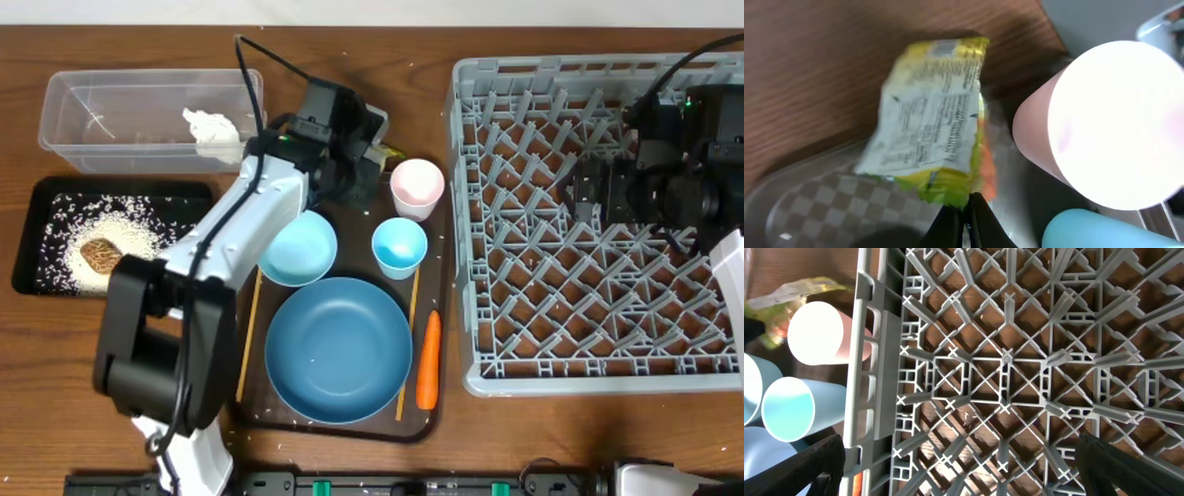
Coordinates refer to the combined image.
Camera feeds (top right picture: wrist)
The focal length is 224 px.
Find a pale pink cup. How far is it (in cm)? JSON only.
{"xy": [1108, 124], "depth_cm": 10.2}
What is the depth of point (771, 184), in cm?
15.8
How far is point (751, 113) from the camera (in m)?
0.164
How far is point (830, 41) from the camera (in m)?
0.172
